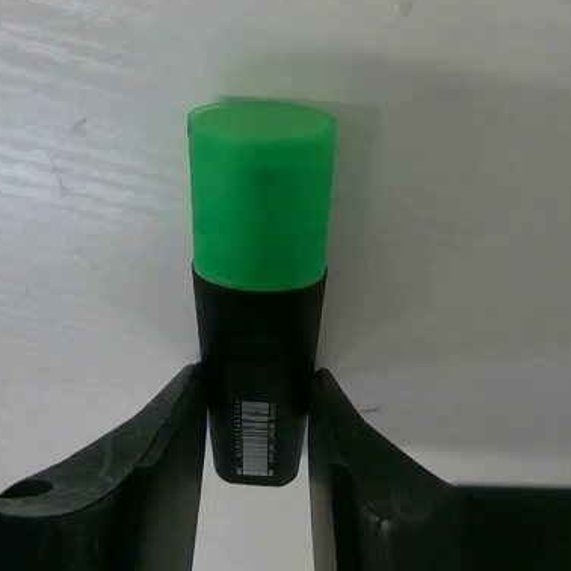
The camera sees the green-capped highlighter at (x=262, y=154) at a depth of 97 millimetres.
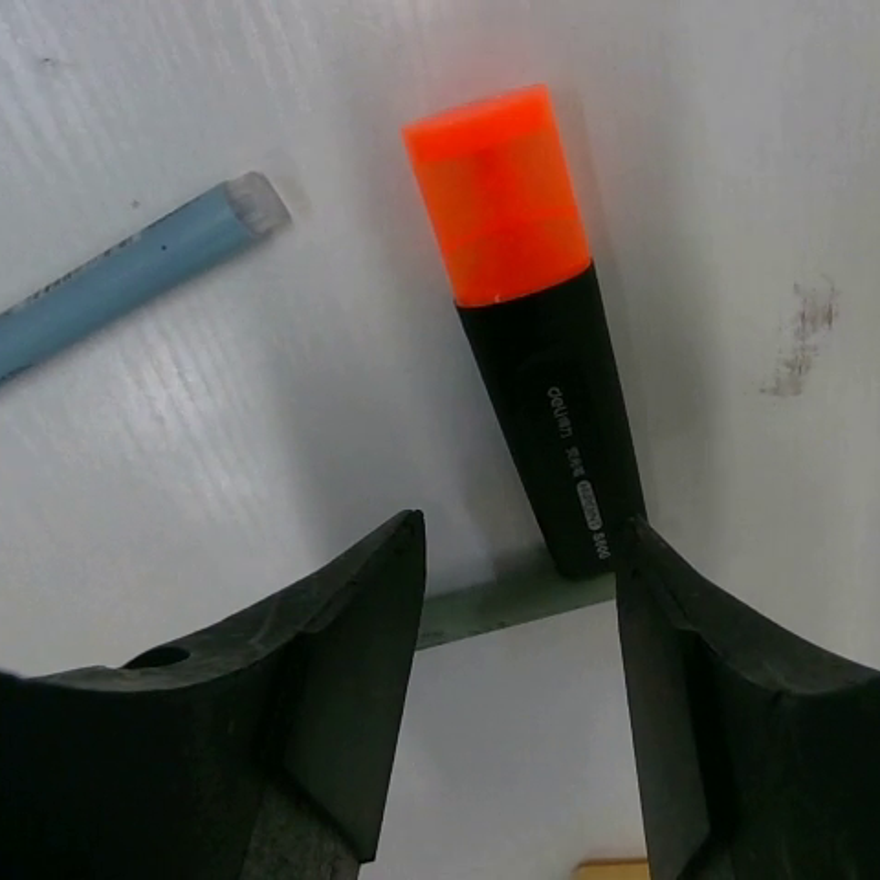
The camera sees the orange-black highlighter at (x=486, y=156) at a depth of 118 millimetres.
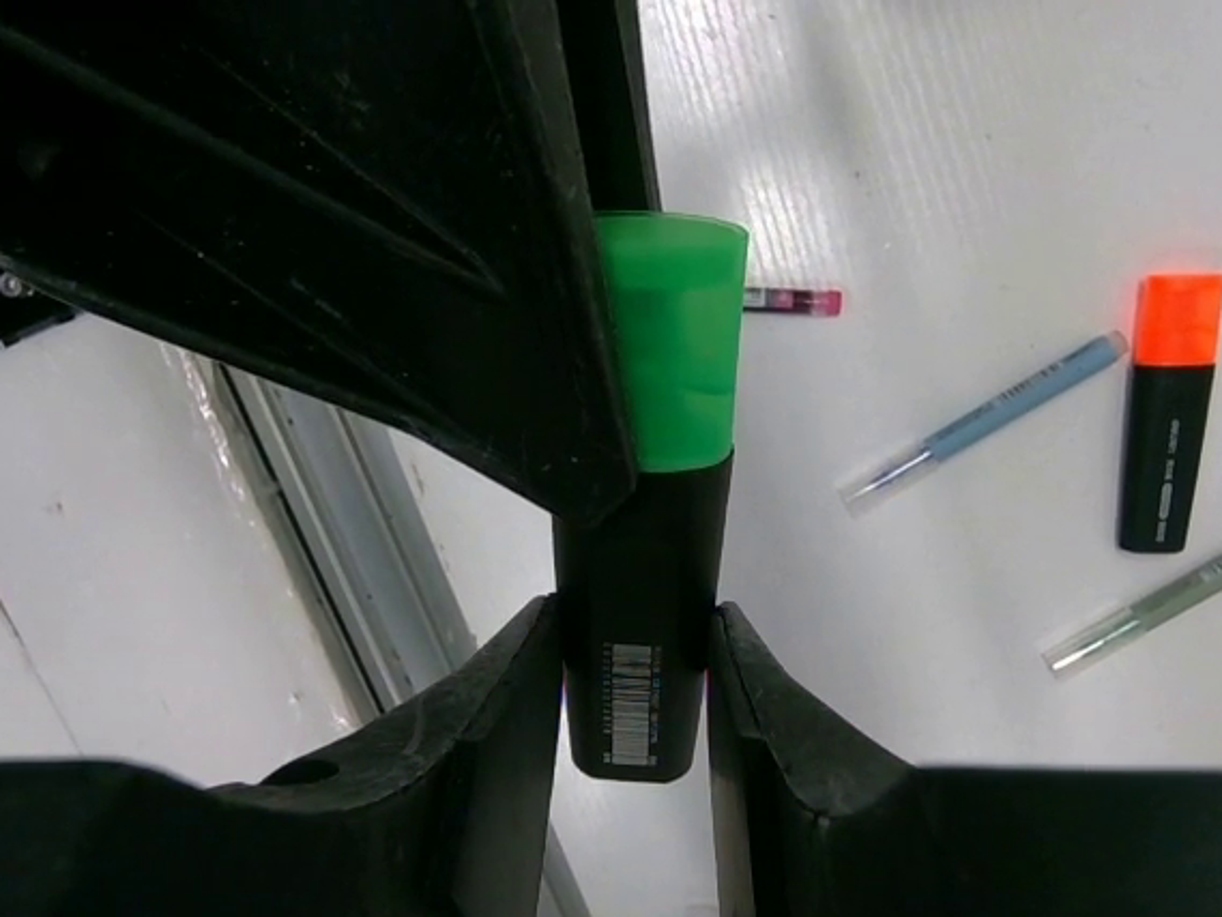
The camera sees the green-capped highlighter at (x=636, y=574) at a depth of 128 millimetres.
